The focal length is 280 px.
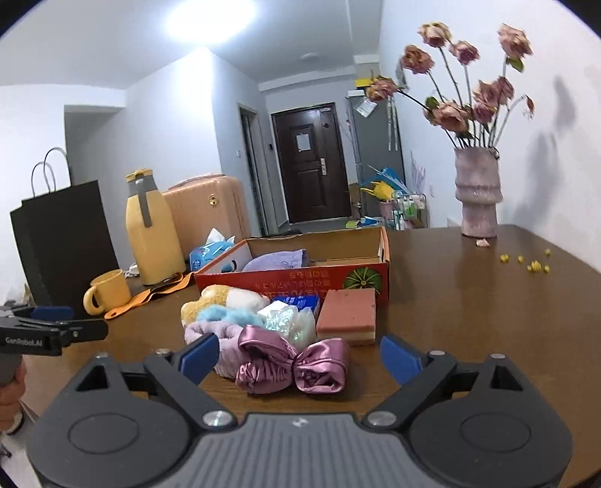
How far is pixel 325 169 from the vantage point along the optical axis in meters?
4.75

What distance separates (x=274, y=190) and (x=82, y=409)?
188.31 inches

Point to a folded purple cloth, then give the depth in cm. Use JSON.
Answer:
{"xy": [276, 259], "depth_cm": 60.8}

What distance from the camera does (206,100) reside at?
101.57 inches

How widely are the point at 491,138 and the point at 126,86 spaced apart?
13.555 feet

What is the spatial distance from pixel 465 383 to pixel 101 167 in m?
4.48

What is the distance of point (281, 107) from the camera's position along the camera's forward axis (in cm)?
444.6

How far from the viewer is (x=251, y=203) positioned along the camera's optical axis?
3.72 m

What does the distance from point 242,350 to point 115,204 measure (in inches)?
159.39

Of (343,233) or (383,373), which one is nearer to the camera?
(383,373)

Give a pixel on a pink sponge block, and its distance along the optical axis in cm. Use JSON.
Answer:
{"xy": [347, 313], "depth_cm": 34.8}

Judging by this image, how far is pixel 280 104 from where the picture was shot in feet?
14.51

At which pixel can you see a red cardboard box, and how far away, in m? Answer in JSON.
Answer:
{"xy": [300, 280], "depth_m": 0.425}

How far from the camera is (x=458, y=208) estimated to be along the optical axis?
1.34 meters

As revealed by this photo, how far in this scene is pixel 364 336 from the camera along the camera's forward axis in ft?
1.05

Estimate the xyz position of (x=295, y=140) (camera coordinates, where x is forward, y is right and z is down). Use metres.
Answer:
(4.650, -0.121, -2.360)

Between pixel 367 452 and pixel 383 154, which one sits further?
pixel 383 154

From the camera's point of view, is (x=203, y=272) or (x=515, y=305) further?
(x=203, y=272)

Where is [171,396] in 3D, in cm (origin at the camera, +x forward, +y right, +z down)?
(6.3, -3.4, 3.3)

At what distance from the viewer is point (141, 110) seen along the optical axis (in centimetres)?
271.7

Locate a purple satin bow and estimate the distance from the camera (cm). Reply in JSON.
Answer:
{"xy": [293, 364], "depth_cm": 26.7}
